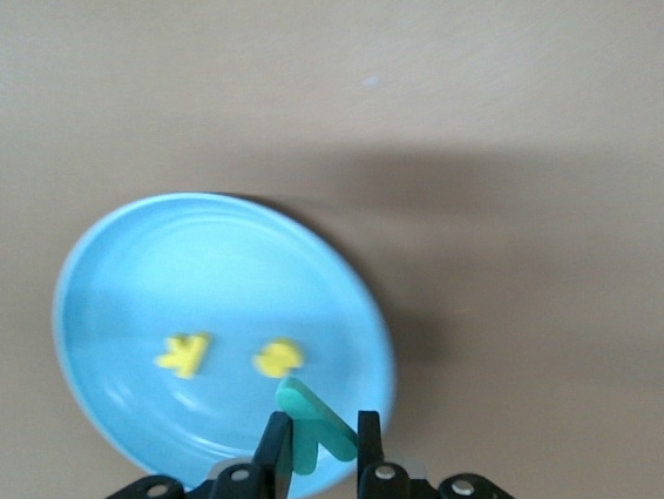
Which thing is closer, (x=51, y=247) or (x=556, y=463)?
(x=556, y=463)

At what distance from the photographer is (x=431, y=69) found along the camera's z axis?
0.22 m

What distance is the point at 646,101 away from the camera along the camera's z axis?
20.2cm

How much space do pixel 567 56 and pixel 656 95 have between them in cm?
4.4

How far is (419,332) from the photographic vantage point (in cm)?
25.4

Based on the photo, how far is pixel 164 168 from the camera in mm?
255

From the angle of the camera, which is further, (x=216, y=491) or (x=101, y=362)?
(x=101, y=362)

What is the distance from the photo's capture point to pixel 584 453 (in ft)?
0.84

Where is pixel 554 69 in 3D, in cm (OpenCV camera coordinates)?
(10.2, -8.3, 20.6)

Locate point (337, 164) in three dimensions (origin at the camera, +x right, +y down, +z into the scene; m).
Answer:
(0.003, -0.043, 0.237)

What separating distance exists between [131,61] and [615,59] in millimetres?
235

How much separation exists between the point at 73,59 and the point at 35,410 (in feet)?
0.79

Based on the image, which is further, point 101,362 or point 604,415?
point 101,362

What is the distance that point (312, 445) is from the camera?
0.481ft

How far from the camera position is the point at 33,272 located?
0.29 metres

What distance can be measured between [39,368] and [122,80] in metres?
0.20

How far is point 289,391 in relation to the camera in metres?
0.14

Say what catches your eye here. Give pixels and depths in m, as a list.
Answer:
- blue plate (124, 272): 0.266 m
